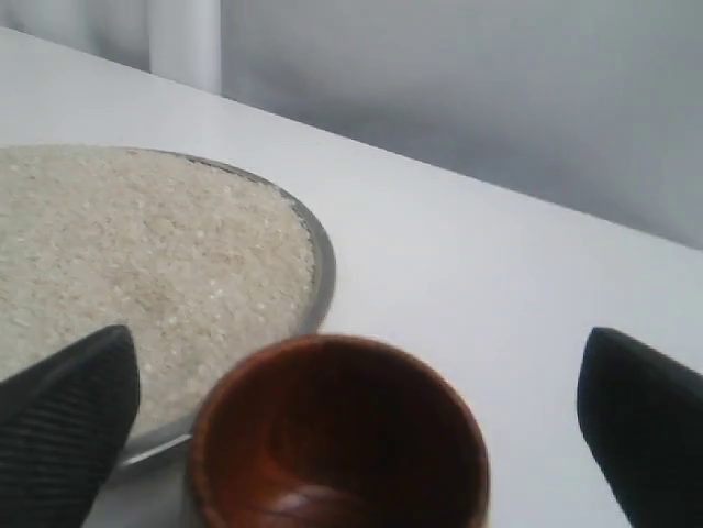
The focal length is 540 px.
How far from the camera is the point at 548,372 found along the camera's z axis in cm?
26.2

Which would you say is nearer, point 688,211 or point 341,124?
point 688,211

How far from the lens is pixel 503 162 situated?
47.6 centimetres

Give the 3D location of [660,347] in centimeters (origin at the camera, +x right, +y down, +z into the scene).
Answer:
(16.4, 5.5, 28.9)

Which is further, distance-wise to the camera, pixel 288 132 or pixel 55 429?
pixel 288 132

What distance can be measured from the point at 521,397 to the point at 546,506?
0.171 ft

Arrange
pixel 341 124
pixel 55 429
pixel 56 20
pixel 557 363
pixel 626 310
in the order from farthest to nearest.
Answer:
pixel 56 20, pixel 341 124, pixel 626 310, pixel 557 363, pixel 55 429

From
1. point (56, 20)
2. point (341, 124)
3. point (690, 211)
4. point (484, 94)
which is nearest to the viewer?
point (690, 211)

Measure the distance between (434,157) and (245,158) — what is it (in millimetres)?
186

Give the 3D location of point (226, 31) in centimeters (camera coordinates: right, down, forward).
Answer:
(-13.0, -22.1, 57.2)

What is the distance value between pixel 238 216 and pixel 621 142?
11.66 inches

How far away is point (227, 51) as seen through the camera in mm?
585

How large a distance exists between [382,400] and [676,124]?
346mm

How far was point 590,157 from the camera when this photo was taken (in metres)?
0.430

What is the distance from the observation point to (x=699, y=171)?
386 millimetres

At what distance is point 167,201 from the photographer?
11.66 inches

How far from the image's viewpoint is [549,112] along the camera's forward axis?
0.436 meters

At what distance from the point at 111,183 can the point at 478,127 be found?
0.311m

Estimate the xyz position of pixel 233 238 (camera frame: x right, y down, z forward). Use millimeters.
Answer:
(-61, -2, 280)

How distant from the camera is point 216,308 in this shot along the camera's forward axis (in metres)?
0.246

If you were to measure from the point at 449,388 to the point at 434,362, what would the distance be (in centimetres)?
12.2

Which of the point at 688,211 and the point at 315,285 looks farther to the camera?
the point at 688,211

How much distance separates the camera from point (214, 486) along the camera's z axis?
0.397ft
